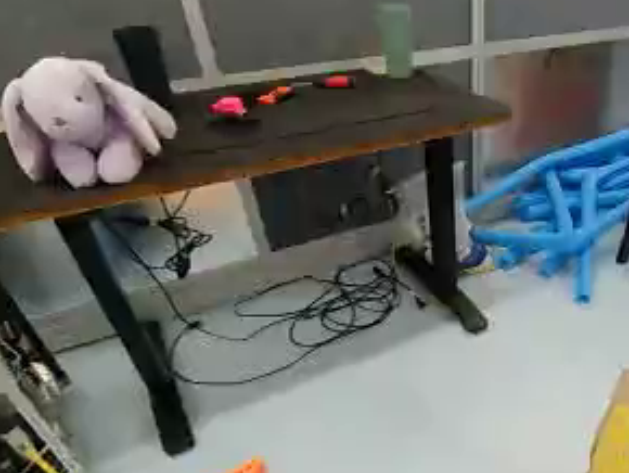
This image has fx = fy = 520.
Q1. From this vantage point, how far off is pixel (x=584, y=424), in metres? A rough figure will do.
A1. ~1.14 metres

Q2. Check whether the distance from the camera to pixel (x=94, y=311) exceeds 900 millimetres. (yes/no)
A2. yes

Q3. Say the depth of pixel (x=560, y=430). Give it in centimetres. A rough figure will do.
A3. ~114 centimetres

